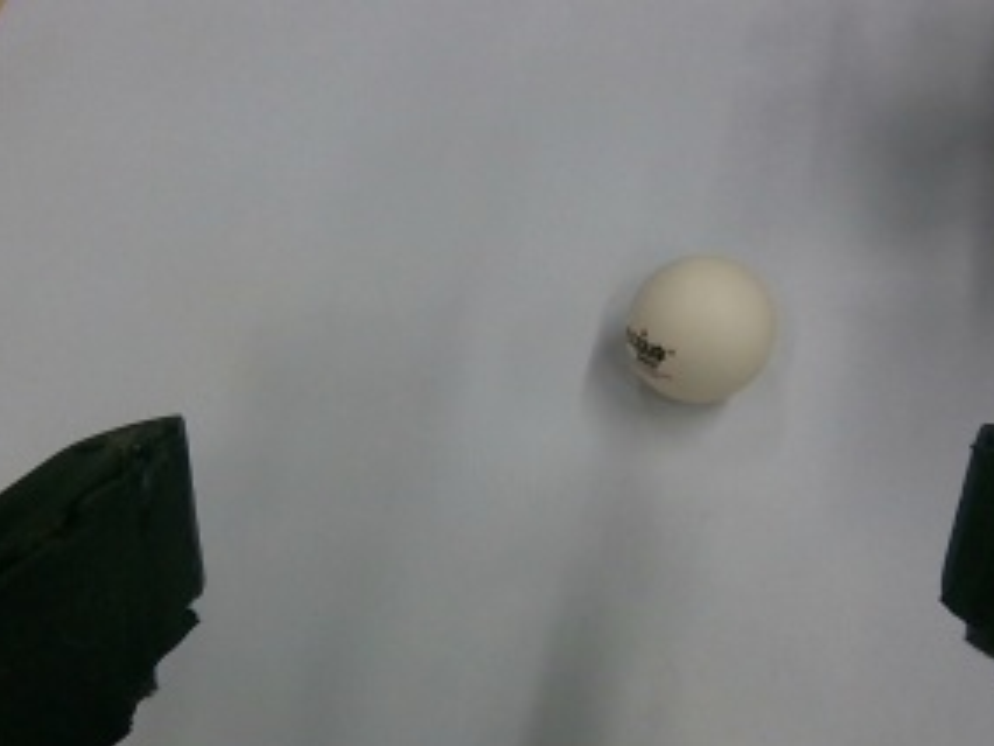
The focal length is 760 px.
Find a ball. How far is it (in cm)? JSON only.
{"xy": [698, 327], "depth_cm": 19.2}
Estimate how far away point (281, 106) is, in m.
0.282
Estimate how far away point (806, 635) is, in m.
0.195
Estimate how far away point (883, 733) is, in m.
0.184
